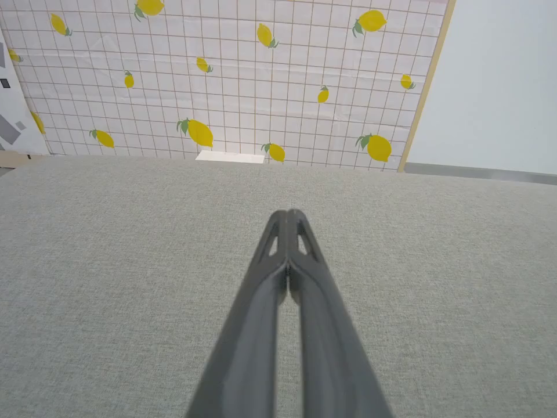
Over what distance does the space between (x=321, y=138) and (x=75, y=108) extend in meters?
0.832

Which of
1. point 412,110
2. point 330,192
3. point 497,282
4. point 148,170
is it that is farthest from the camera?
point 412,110

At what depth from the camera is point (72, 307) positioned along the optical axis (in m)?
0.229

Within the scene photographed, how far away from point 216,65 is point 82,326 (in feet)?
2.639

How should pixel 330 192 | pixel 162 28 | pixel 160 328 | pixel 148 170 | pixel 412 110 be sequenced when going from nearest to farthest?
pixel 160 328, pixel 330 192, pixel 148 170, pixel 162 28, pixel 412 110

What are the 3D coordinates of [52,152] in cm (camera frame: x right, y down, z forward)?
(-83.4, -20.7, 102.1)

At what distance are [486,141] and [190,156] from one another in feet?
3.717

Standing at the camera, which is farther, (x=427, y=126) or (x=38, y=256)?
(x=427, y=126)

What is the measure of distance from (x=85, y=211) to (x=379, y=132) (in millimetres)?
846

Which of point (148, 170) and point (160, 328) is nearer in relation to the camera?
point (160, 328)

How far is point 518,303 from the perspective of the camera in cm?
25.3

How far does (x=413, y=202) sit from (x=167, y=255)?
0.308m

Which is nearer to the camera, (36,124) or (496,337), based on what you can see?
(496,337)

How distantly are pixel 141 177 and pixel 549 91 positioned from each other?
4.424 ft

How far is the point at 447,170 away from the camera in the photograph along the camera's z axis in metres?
1.157

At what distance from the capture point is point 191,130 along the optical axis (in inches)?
37.69

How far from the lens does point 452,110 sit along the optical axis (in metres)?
1.035

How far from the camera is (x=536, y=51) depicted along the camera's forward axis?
0.903 m

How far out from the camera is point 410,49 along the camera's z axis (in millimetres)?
778

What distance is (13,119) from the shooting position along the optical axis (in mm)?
963

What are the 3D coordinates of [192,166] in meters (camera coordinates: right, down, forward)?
(-0.135, -0.067, 0.446)

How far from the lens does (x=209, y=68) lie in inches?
32.95

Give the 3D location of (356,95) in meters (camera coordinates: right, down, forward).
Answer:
(0.236, -0.346, 0.859)
